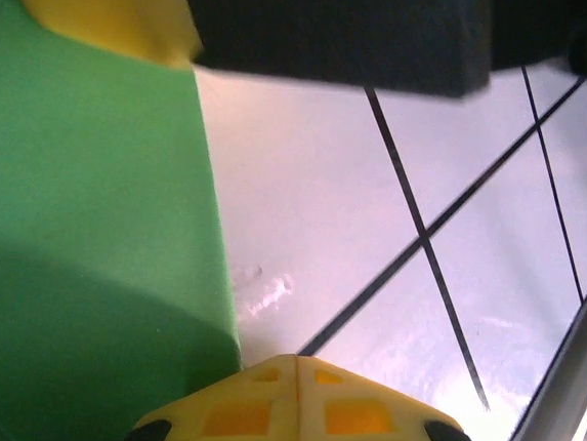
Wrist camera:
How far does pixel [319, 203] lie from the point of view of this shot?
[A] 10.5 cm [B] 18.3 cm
[A]
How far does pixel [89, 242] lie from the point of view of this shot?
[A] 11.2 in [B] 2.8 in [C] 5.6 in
[B]
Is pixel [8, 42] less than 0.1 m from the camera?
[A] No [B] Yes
[B]
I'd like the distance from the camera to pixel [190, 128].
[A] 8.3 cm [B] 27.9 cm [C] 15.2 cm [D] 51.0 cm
[A]
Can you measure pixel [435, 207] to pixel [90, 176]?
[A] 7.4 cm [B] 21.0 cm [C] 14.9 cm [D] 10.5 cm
[D]
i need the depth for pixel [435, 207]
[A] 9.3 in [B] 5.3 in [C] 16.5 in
[B]
